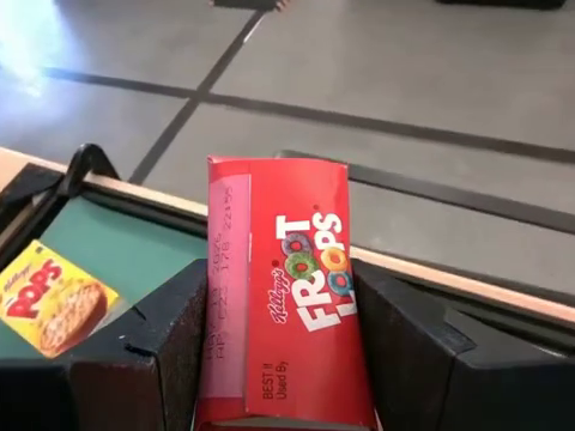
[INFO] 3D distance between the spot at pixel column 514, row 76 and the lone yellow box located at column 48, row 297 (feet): 6.6
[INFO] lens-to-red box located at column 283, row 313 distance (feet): 0.3
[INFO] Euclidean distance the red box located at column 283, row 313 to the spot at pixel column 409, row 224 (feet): 4.4
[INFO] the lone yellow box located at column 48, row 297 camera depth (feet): 1.0
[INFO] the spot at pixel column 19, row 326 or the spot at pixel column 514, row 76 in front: spot at pixel column 19, row 326
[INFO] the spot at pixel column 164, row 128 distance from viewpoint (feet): 5.2
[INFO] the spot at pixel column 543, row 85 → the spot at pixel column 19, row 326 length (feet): 6.7
